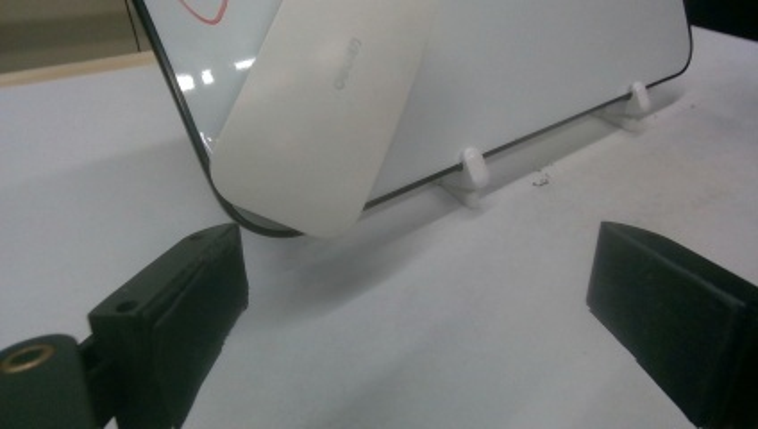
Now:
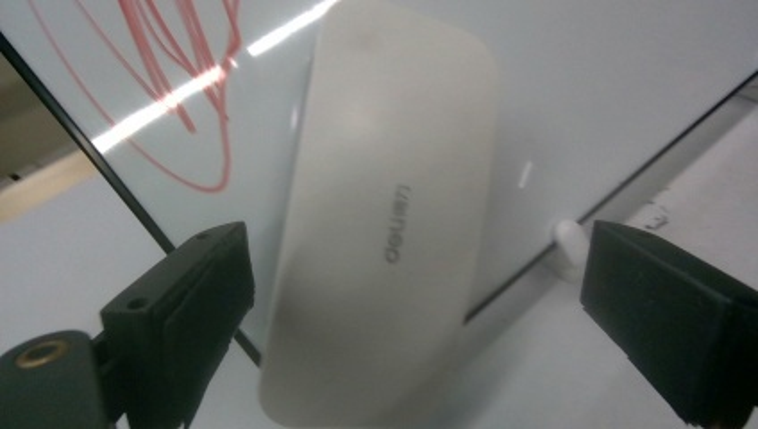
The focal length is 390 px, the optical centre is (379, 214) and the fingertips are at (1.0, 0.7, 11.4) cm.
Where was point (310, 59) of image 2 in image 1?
out of view
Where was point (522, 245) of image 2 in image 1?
[436, 158]
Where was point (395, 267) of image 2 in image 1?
[340, 92]
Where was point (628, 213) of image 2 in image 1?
[522, 174]
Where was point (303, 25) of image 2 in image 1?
out of view
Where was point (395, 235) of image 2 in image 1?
[344, 71]
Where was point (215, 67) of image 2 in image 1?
out of view
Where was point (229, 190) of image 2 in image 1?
[223, 22]
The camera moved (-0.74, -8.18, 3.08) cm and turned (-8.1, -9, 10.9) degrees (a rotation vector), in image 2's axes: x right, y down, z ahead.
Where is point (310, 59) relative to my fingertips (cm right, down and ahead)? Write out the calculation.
Same point in image 1: out of view, so can't triangulate
Depth by eye ≈ 12.9 cm
Right of the camera = (x - centre x) · depth / focal length = (310 - 379) · 12.9 / 390 = -2.3 cm
Down from the camera = (y - centre y) · depth / focal length = (59 - 214) · 12.9 / 390 = -5.1 cm
From the fingertips = (right, down, depth) - fingertips = (-2.3, -5.1, 12.9) - (1.0, 0.7, 11.4) = (-3.3, -5.8, 1.5) cm
Between the fingers? no
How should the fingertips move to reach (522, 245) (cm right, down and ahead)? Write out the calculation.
Same point in image 1: (436, 158)
Lens distortion: small
Corrected for the turn = (436, 158) rotated by (8.1, 9, -10.9) degrees = (485, 81)
Parallax in y = 81 - 245 = -164 px
Pixels from centre = 81 - 214 = -133 px
Depth = (focal length · move down - pixels from centre · move ahead) / parallax = (390 · (-8.18) - (-133) · 3.08) / (-164) = (-3190.2 - (-409.64)) / (-164) = -2780.56 / (-164) = 17.0 cm
Right of the camera = (x - centre x) · depth / focal length = (522 - 379) · 17.0 / 390 = 6.2 cm
Down from the camera = (y - centre y) · depth / focal length = (245 - 214) · 17.0 / 390 = 1.4 cm
From the fingertips = (right, down, depth) - fingertips = (6.2, 1.4, 17.0) - (1.0, 0.7, 11.4) = (5.2, 0.7, 5.6) cm
Between the fingers? no
